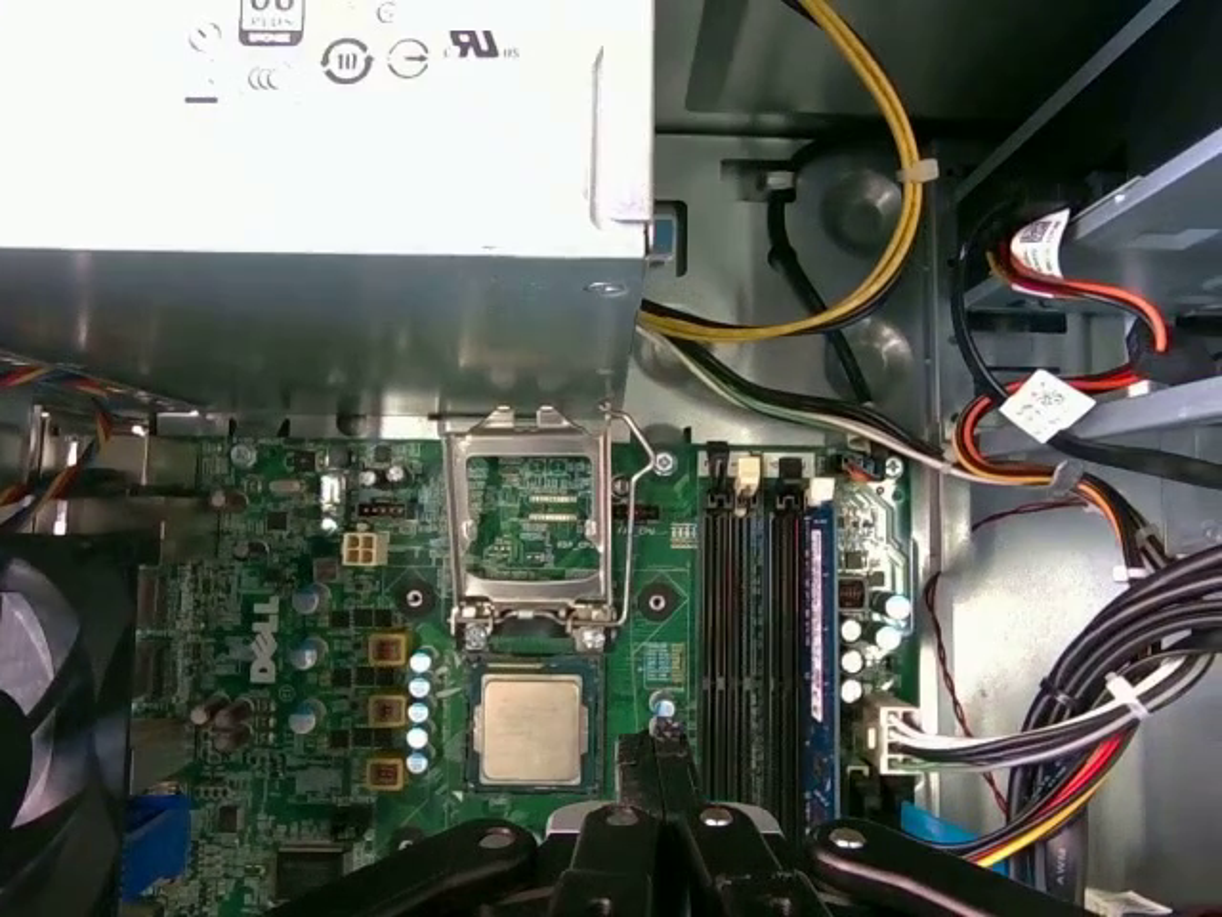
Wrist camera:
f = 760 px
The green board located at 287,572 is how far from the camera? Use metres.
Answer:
0.236
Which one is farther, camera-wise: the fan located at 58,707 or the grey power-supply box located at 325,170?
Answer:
fan
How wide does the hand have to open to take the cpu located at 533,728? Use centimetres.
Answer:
3.4
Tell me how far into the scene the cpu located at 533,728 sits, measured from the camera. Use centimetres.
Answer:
22.7
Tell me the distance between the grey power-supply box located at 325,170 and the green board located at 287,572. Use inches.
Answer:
6.6
